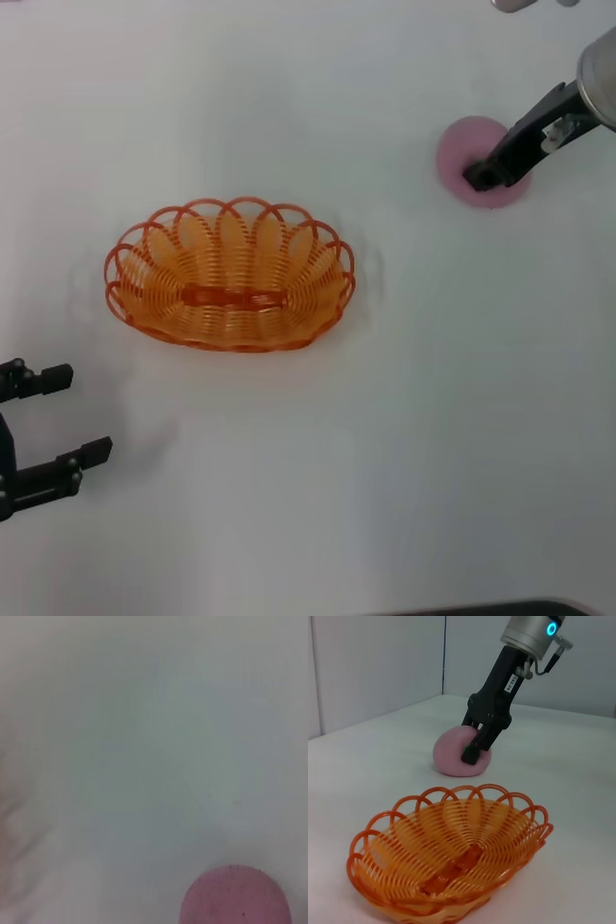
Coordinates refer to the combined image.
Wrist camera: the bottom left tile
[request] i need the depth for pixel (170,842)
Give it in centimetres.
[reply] roughly 22.4 centimetres
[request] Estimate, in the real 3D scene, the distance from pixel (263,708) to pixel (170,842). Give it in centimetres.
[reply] roughly 11.6 centimetres
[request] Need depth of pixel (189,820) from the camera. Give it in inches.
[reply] roughly 9.1 inches
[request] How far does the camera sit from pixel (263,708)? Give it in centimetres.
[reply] roughly 26.9 centimetres
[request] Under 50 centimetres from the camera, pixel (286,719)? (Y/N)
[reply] Y
